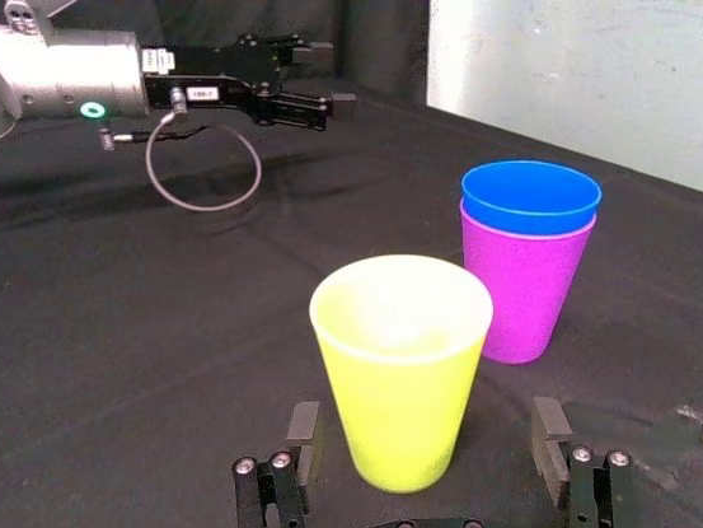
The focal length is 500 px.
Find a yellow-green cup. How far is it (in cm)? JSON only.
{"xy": [401, 369], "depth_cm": 15.0}
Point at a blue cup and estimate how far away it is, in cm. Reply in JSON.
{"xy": [532, 196], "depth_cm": 26.3}
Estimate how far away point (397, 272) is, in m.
0.198
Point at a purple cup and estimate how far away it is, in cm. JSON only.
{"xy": [528, 297], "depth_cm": 23.4}
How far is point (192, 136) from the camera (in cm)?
59.2
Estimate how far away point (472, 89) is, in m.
0.978
